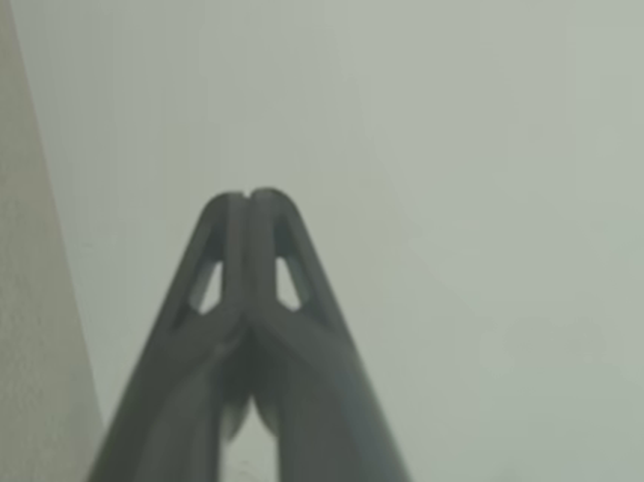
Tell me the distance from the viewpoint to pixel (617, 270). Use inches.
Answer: 26.5 in or so.
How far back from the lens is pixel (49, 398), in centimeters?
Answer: About 39.7 cm from the camera.
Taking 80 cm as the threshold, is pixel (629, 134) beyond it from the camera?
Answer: No
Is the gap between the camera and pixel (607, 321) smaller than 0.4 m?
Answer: No
